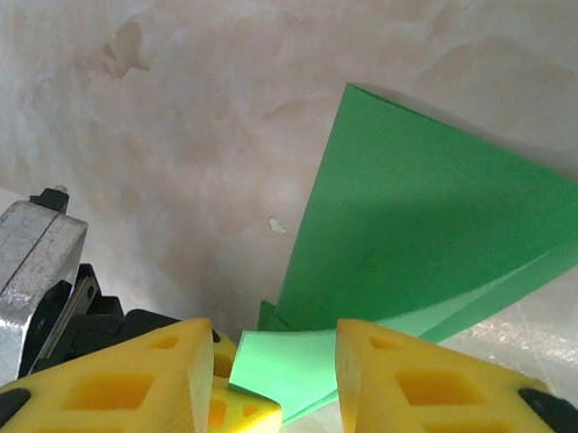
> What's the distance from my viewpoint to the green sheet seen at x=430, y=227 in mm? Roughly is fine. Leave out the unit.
140
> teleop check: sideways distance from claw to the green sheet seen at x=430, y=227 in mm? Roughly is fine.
right by 48
